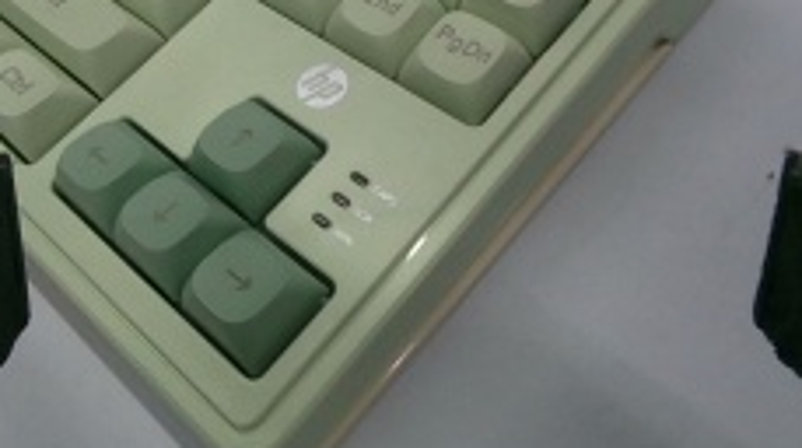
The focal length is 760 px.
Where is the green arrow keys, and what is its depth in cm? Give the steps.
Location: (190, 204)
Opposite edges: (147, 277), (296, 128)
Size in the image = sqrt((296 - 147)**2 + (277 - 128)**2) = 211 px
Real size ~ 3.6 cm
Distance from the camera = focal length * real size / size in the image = 760 * 3.6 / 211 = 13.0 cm
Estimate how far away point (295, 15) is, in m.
0.154
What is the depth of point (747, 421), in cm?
12.2
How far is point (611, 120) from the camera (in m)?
0.157
